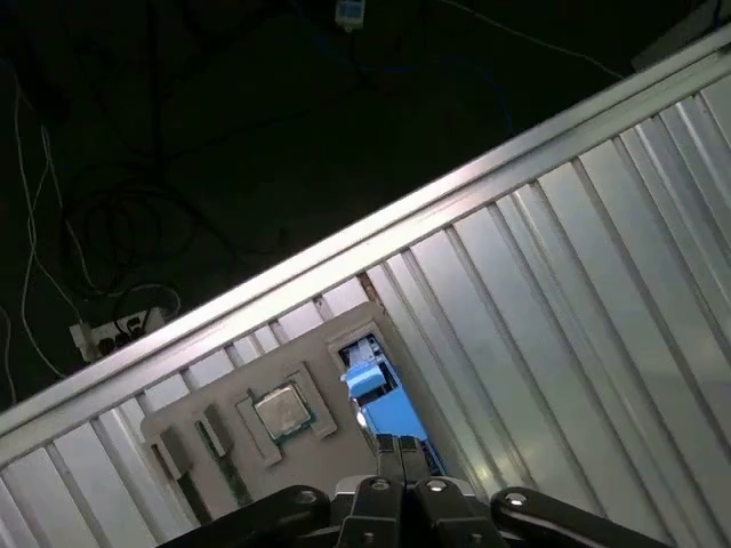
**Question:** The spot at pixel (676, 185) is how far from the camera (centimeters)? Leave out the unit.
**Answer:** 37.3

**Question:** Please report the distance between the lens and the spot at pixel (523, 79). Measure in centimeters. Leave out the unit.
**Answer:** 121.7

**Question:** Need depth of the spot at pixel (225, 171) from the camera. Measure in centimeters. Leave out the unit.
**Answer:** 117.9

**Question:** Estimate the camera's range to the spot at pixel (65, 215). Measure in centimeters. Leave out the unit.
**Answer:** 117.3

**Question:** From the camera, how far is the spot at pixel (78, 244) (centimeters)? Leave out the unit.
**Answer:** 117.3

